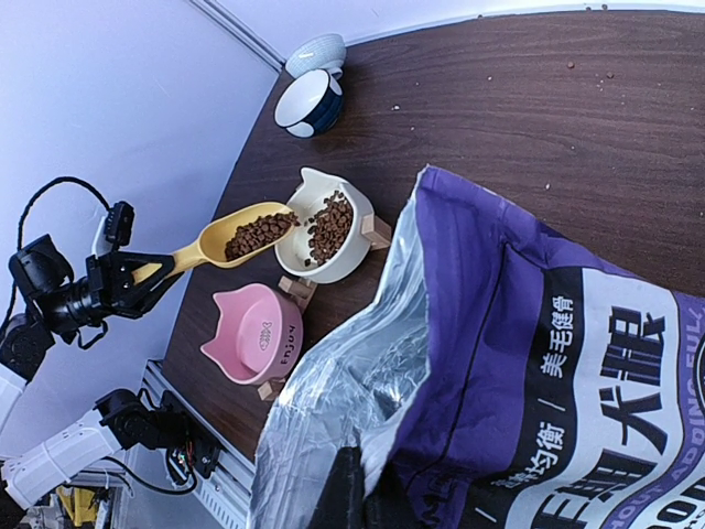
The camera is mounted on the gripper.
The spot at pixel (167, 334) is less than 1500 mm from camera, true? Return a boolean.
True
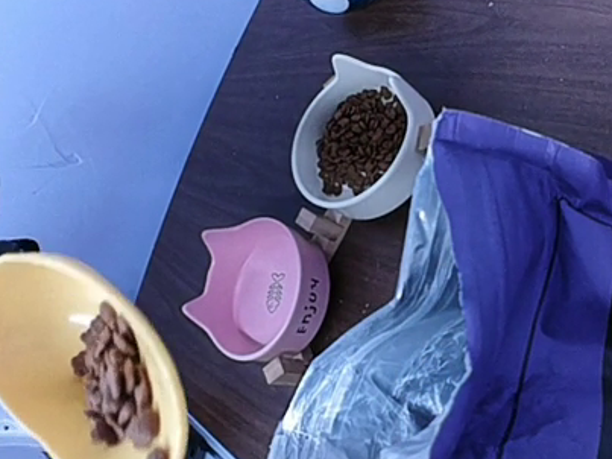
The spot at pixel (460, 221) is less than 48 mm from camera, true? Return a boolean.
False
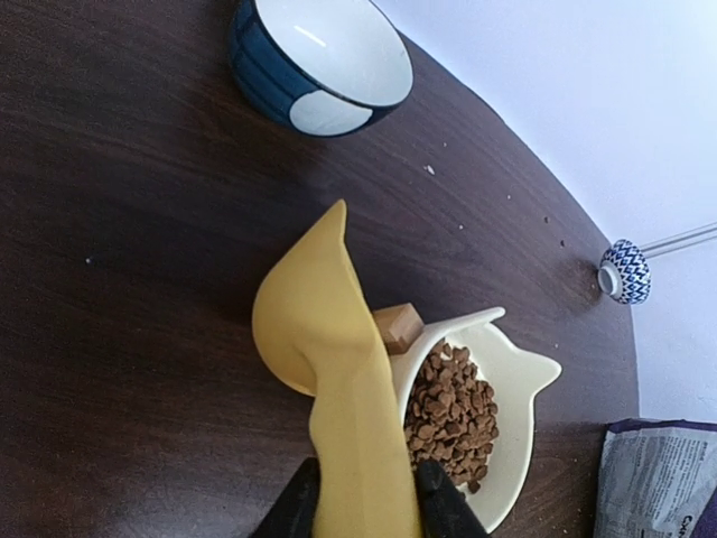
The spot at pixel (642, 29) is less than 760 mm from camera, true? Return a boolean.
True
